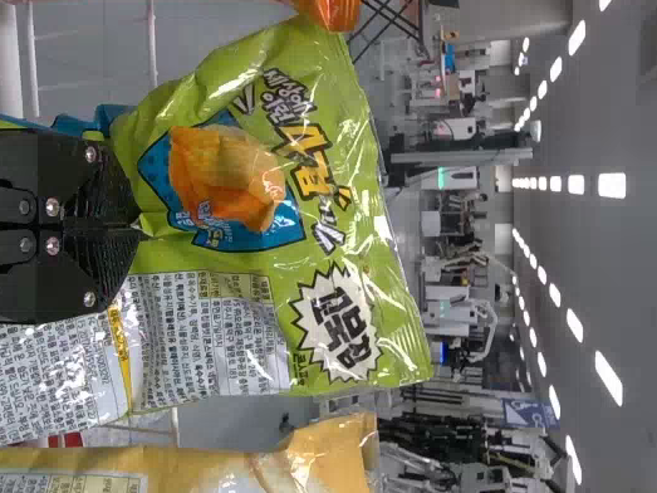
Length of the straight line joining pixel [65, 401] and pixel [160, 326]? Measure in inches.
The distance is about 1.8 inches.

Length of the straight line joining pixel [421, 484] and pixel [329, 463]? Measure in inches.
The distance is about 131.7 inches.

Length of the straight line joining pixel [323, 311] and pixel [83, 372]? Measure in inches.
The distance is about 3.8 inches.

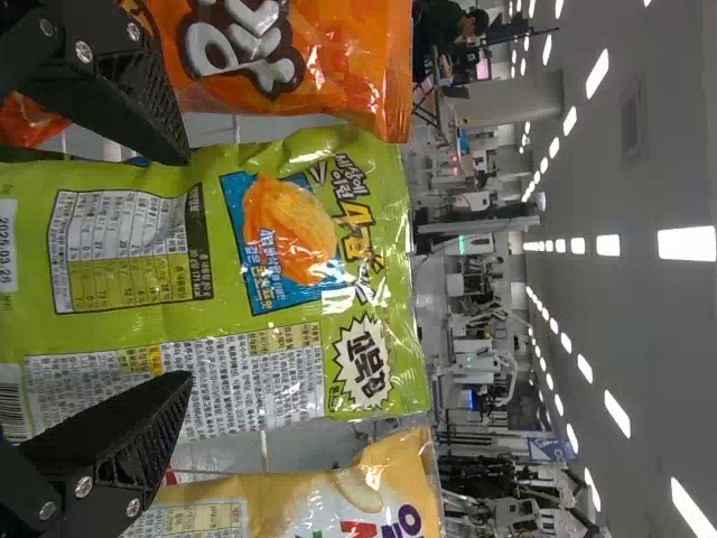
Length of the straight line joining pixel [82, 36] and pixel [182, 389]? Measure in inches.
The distance is about 4.3 inches.

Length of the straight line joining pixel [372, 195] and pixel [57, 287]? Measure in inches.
The distance is about 5.9 inches.

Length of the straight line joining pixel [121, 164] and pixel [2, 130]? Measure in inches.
The distance is about 2.9 inches.

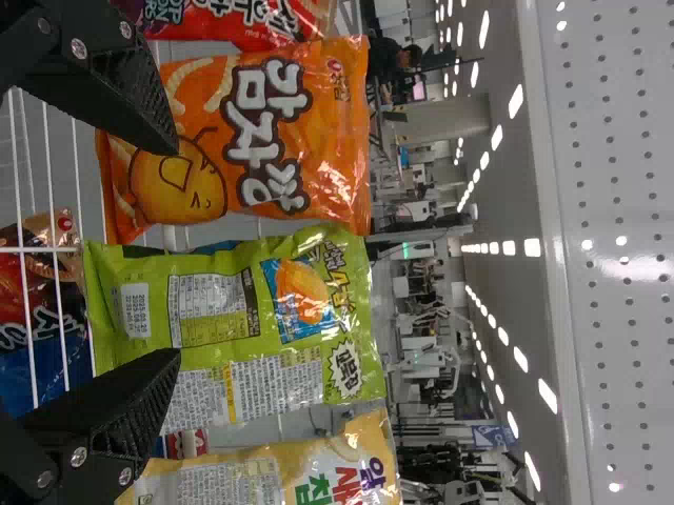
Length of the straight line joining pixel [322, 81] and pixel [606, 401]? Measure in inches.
The distance is about 13.3 inches.

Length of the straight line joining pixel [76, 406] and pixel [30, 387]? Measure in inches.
The distance is about 12.1 inches.

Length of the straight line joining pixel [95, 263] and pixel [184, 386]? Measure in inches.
The distance is about 4.5 inches.

